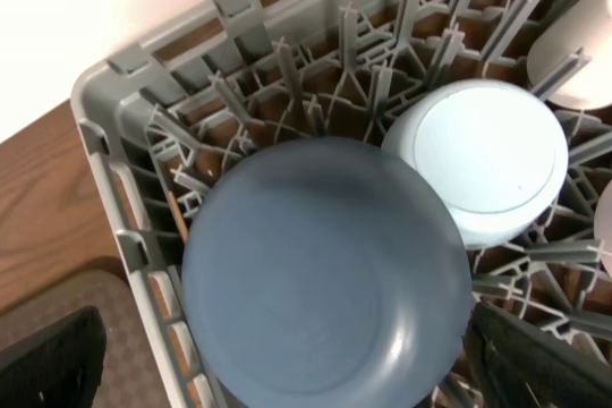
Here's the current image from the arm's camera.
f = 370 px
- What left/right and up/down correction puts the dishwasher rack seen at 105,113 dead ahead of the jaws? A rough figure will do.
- 15 cm left, 1 cm up
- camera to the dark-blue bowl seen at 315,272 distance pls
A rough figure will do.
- 21 cm
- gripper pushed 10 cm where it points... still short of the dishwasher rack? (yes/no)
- yes
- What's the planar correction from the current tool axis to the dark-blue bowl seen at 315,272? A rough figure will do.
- 2 cm right, 5 cm down
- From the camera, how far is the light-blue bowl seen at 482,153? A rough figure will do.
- 22 cm
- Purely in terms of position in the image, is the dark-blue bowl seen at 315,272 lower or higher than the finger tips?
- higher
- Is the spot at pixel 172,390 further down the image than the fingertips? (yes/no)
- yes
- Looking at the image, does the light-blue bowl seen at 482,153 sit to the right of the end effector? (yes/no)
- yes
